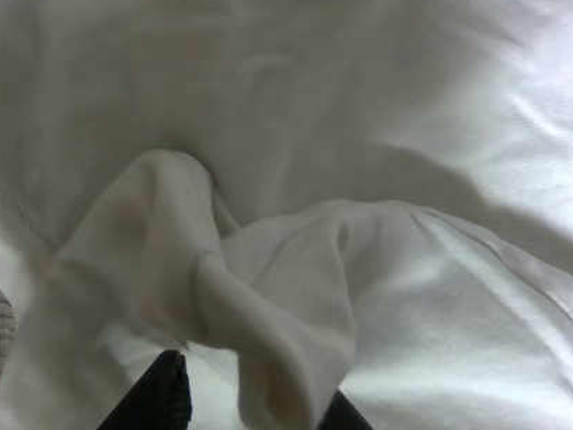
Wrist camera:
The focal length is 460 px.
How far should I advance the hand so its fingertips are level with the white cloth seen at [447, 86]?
Moving straight along its axis, the tool tip reaches the level of the white cloth after 3.8 centimetres.
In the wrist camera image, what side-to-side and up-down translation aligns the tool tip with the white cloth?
For a straight-on approach to the white cloth, shift the end effector 5.1 centimetres to the right and 5.2 centimetres up.
